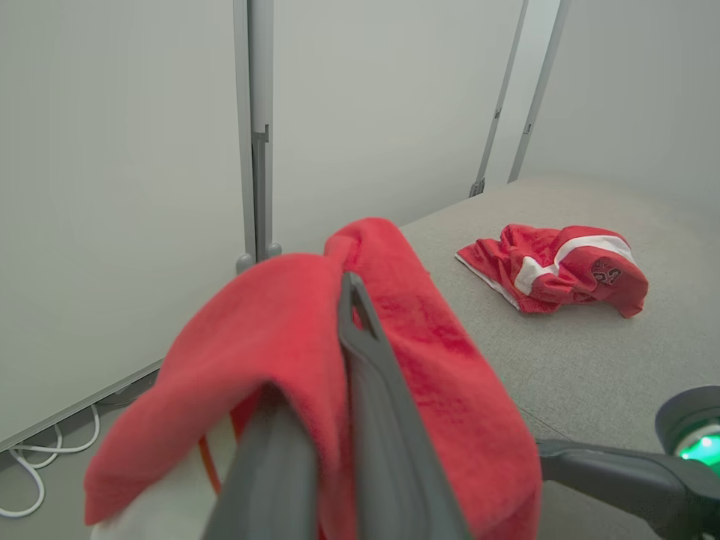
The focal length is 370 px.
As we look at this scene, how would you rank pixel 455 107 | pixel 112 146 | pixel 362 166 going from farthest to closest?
1. pixel 455 107
2. pixel 362 166
3. pixel 112 146

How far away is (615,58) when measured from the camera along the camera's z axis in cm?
104.6

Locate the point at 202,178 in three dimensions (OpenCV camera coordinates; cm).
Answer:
(-27.1, -15.9, 61.5)

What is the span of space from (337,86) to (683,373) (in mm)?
726

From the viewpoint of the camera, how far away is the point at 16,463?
568 millimetres

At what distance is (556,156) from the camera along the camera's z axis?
4.120 feet

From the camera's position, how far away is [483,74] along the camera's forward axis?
1168 mm

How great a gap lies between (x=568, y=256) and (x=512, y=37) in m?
1.115

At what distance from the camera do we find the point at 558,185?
3.296 ft

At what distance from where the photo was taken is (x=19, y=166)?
1.368ft

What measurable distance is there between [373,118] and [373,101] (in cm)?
3.9

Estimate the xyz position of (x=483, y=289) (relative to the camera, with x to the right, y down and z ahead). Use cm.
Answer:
(16.5, 2.5, 49.8)

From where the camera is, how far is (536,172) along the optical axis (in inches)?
52.15

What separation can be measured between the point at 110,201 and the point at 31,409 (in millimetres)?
357

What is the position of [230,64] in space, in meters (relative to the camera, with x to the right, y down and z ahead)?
(-0.211, -0.337, 0.574)

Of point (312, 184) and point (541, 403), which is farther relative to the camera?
point (312, 184)

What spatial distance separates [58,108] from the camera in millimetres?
424

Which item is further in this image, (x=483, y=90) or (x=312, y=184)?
(x=483, y=90)

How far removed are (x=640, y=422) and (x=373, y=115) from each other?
0.771 m

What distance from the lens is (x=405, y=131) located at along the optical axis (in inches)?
39.35

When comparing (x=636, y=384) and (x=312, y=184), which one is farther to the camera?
(x=312, y=184)

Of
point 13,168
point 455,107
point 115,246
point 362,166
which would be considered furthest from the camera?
point 455,107

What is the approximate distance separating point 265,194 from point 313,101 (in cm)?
21.1
